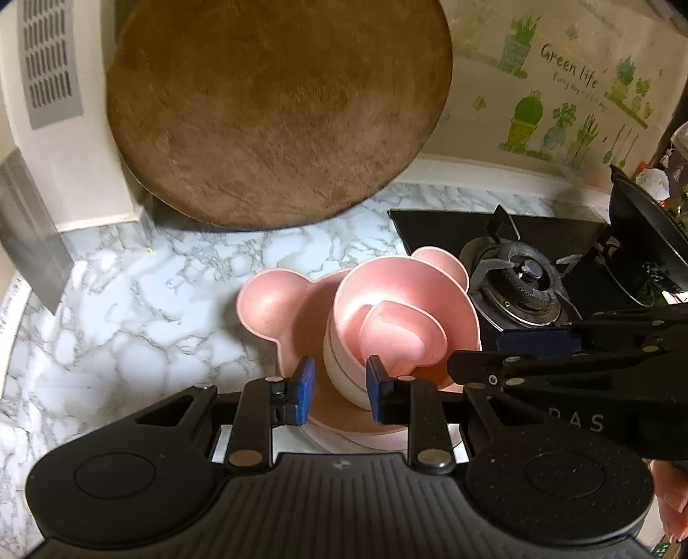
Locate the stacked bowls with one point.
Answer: (x=404, y=318)
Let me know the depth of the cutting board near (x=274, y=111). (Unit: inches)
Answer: 11.7
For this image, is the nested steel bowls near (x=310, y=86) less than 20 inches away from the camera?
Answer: not in the image
